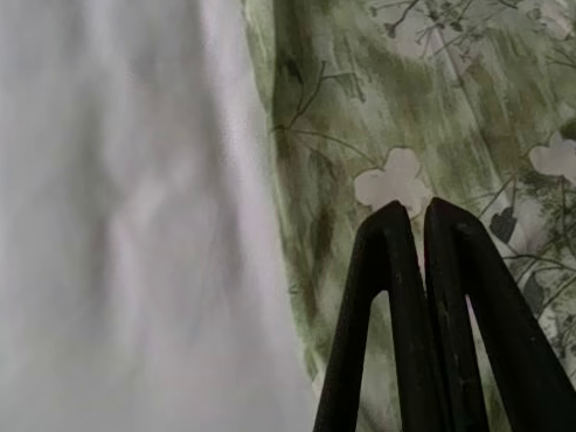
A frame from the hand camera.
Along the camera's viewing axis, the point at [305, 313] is 37.1cm out.
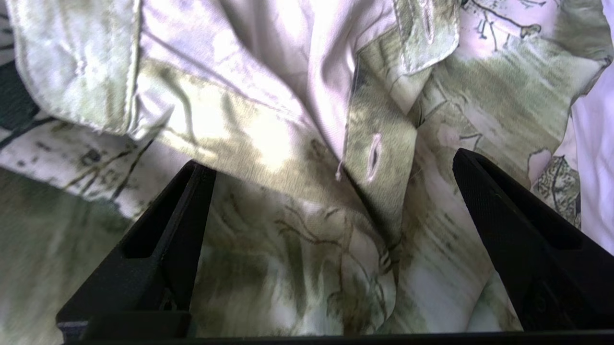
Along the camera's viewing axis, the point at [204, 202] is 12.0cm out.
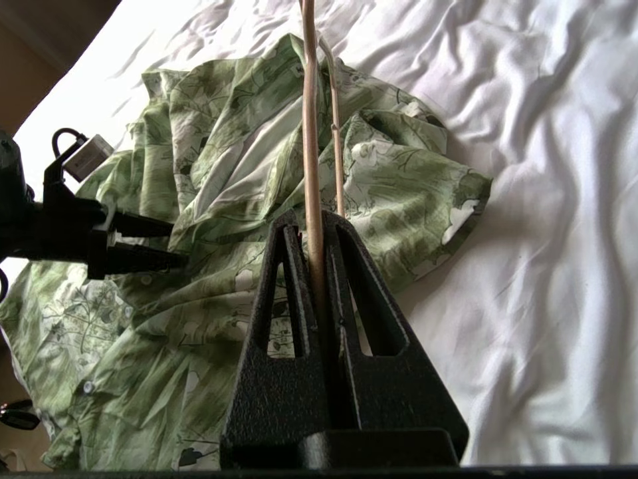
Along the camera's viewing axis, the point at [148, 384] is 44.0cm out.
